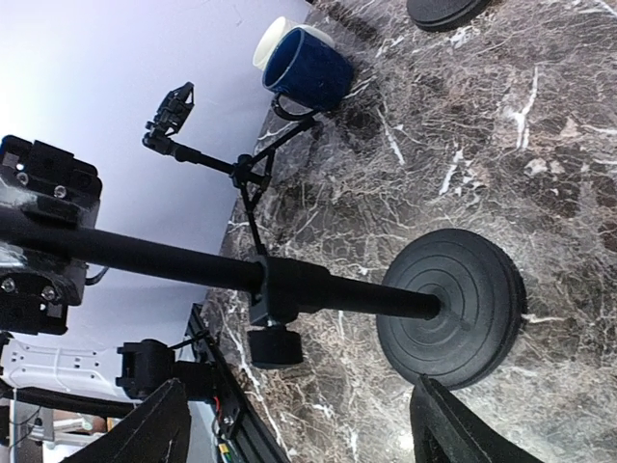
<question>The blue mug: how far in front of the fingers, along the direction the hand points? A rough figure will do.</question>
<answer>330 mm</answer>
<question>The distance from the gripper fingertips to the small tripod at x=174, y=110 is what? A rough figure will do.</question>
<answer>420 mm</answer>
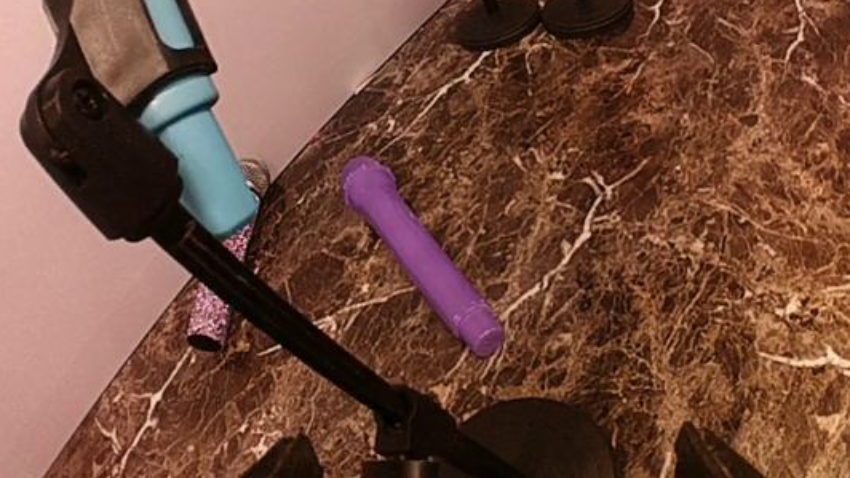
<question>The glittery microphone at x=211, y=315: how far in front of the fingers, along the direction the hand points? A rough figure will do.</question>
<answer>282 mm</answer>
